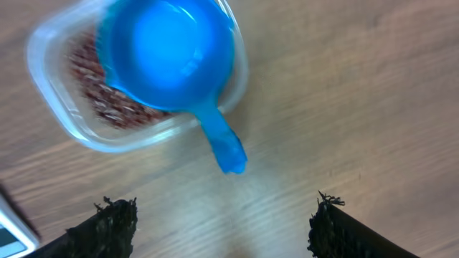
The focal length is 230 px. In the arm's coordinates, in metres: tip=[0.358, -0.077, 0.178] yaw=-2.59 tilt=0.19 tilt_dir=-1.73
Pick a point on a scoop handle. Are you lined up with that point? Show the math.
Scoop handle: pixel (224, 140)
Where the gripper would land: (211, 130)
Offset right in the image ~ 0.011 m
Offset up in the image ~ -0.009 m
Image right, in the arm's axes = (cos(yaw), sin(yaw)) = (cos(-2.59), sin(-2.59)) = (-0.852, -0.524)
Image up, in the arm's axes = (-sin(yaw), cos(yaw)) = (0.524, -0.852)
Move = offset right * image right + offset up * image up = 0.011 * (-0.852, -0.524) + (-0.009) * (0.524, -0.852) = (-0.014, 0.002) m
Target = tip + move = (0.358, -0.077) + (-0.014, 0.002) = (0.344, -0.075) m
Length of the move = sqrt((-0.014)**2 + 0.002**2) = 0.014 m
Lined up (within 0.02 m)? 0.014 < 0.02, so yes
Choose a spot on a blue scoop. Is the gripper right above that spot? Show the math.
Blue scoop: pixel (166, 40)
Where the gripper would land: (211, 130)
Offset right in the image ~ -0.036 m
Offset up in the image ~ 0.076 m
Image right, in the arm's axes = (cos(yaw), sin(yaw)) = (cos(-2.59), sin(-2.59)) = (-0.852, -0.524)
Image up, in the arm's axes = (-sin(yaw), cos(yaw)) = (0.524, -0.852)
Move = offset right * image right + offset up * image up = -0.036 * (-0.852, -0.524) + 0.076 * (0.524, -0.852) = (0.070, -0.046) m
Target = tip + move = (0.358, -0.077) + (0.070, -0.046) = (0.428, -0.123) m
Length of the move = sqrt(0.070**2 + (-0.046)**2) = 0.084 m
Lined up (within 0.02 m)? 0.084 >= 0.02, so no
